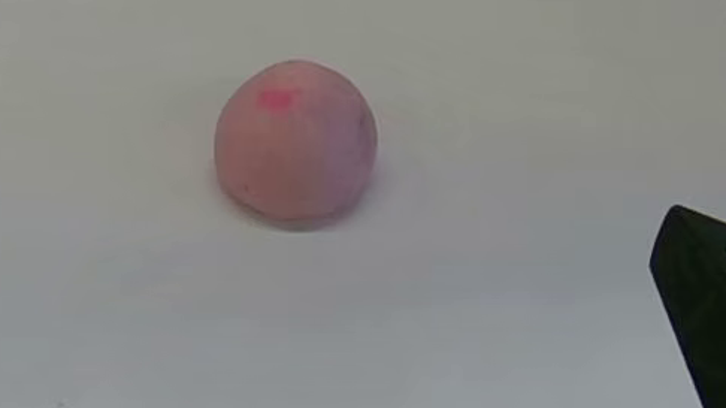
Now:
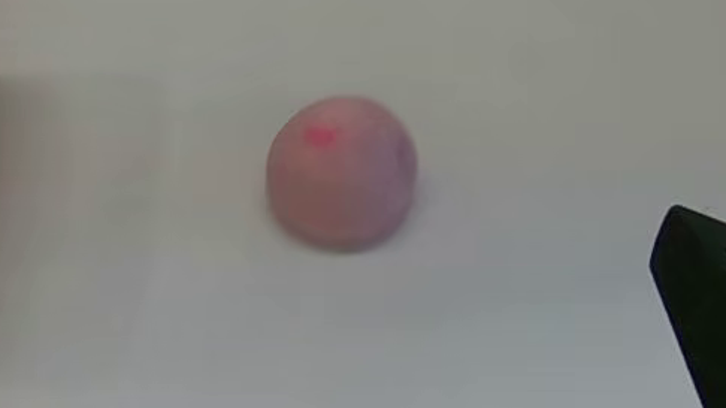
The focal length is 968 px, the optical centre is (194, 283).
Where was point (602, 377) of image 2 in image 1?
[577, 366]
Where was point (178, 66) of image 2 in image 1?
[126, 42]
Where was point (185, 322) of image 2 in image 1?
[120, 293]
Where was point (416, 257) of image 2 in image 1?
[375, 238]
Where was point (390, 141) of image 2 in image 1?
[352, 110]
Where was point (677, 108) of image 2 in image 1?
[647, 107]
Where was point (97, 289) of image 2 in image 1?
[24, 256]
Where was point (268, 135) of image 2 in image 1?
[219, 112]
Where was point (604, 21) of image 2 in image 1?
[570, 23]
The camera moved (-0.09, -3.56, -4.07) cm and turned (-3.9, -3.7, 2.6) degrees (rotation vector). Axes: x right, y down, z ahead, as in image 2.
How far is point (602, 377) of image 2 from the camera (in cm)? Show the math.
In image 1: (577, 366)
Lens distortion: small
Corrected for the turn = (577, 366) rotated by (3.9, 3.7, -2.6) degrees = (652, 282)
Shift in y = 282 − 377 = -95 px
Pixels from centre = 282 − 283 = -1 px
Depth = (focal length × move down − pixels from centre × move ahead) ÷ shift = (968 × (-3.56) − (-1) × (-4.07)) ÷ (-95) = (-3446.08 − 4.07) ÷ (-95) = -3450.15 ÷ (-95) = 36.3 cm
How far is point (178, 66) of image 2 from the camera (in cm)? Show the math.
In image 1: (126, 42)
Lens distortion: small
Corrected for the turn = (126, 42) rotated by (3.9, 3.7, -2.6) degrees = (175, -26)
Shift in y = -26 − 66 = -92 px
Pixels from centre = -26 − 283 = -309 px
Depth = (focal length × move down − pixels from centre × move ahead) ÷ shift = (968 × (-3.56) − (-309) × (-4.07)) ÷ (-92) = (-3446.08 − 1257.63) ÷ (-92) = -4703.71 ÷ (-92) = 51.1 cm
